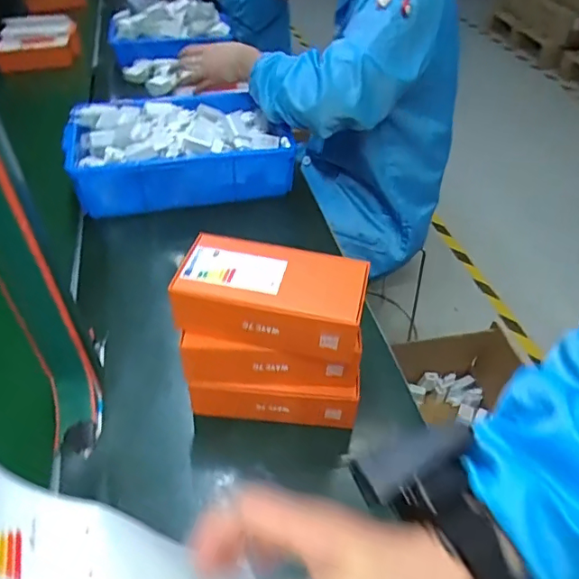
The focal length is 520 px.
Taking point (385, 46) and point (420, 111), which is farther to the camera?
point (420, 111)

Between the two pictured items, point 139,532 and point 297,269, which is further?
point 297,269

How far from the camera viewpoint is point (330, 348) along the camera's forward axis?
497 mm

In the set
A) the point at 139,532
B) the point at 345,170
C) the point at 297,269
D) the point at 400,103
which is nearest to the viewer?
the point at 139,532

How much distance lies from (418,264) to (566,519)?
1.61 meters

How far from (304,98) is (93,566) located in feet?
2.48

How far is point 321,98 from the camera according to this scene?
0.86 metres

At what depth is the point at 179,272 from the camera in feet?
1.68

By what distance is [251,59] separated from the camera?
1.01 meters

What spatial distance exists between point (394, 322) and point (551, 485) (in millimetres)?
1491

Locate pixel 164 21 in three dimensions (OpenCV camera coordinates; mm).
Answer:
(-358, -769, 1498)

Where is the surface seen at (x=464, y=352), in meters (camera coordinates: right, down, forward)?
(0.416, 0.150, 1.247)

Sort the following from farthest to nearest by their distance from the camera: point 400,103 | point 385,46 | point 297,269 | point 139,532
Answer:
1. point 400,103
2. point 385,46
3. point 297,269
4. point 139,532

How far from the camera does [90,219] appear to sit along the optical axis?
2.809 feet

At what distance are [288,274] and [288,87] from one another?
0.46 m

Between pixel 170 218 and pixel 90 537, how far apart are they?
0.69m

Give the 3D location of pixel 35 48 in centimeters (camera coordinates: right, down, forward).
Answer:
(-70.8, -67.2, 145.7)

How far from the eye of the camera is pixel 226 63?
1085 mm

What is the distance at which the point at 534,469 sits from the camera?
0.28 metres

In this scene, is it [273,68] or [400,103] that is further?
[400,103]

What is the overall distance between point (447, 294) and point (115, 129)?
1145mm

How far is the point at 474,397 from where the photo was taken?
131.1 centimetres

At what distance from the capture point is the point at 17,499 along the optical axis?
244mm
